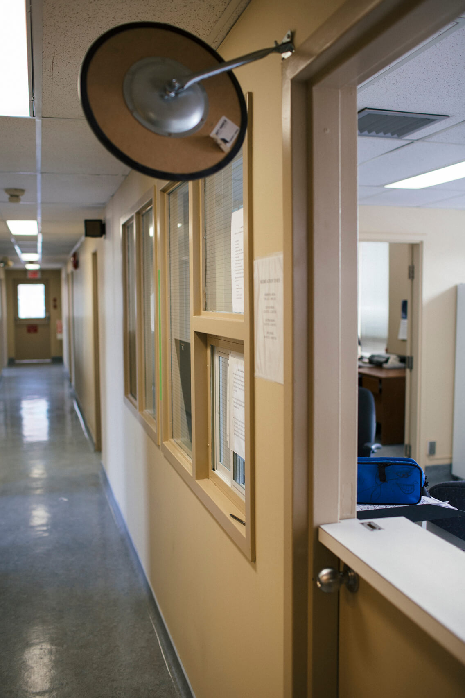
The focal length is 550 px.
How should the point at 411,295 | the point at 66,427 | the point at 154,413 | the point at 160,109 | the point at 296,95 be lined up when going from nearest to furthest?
the point at 160,109
the point at 296,95
the point at 154,413
the point at 411,295
the point at 66,427

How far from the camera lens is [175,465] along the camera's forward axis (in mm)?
2465

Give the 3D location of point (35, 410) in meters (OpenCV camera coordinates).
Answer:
(-3.29, 1.03, 9.18)

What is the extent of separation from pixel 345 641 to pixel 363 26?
136cm

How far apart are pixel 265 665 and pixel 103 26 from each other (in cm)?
197

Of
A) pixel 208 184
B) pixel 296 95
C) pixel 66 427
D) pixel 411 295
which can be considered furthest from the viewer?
pixel 66 427

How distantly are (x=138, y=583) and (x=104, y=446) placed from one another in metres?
2.27

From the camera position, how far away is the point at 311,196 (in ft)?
4.19

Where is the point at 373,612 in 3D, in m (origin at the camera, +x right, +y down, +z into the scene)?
(0.32, 0.60, 1.25)

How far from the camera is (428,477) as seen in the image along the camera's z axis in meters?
5.34

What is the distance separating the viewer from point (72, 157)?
10.8 ft

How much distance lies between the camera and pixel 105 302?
5.03m

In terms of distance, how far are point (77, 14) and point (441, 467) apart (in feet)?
16.3

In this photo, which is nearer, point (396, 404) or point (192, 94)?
point (192, 94)

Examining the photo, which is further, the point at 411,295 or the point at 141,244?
the point at 411,295

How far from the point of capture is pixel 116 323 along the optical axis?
14.5ft

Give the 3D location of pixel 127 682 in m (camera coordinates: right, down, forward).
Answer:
(-0.49, 1.56, 2.58)

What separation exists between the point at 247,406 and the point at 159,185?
144cm

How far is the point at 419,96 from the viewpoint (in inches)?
91.5

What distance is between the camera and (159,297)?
109 inches

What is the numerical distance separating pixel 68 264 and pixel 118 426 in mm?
8112

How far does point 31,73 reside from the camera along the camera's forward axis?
6.69 ft

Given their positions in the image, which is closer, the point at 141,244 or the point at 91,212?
the point at 141,244
